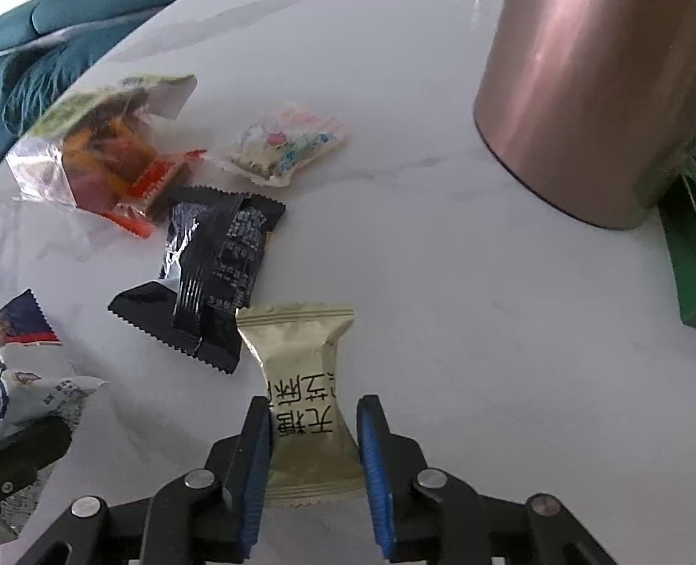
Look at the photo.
From the lens, the spot at (253, 293) is about 164 mm away.
Measured point to point, the spot at (380, 126) and the spot at (176, 72) are 180 mm apart.
Looking through the camera, the spot at (380, 126) is about 216 mm away.
The distance from the camera to the spot at (176, 72) is 256 mm.
In this photo, of the spot at (156, 450) and the spot at (115, 327), the more distant one is the spot at (115, 327).
The actual distance between the spot at (108, 209) and the spot at (2, 271) is close to 100 mm.
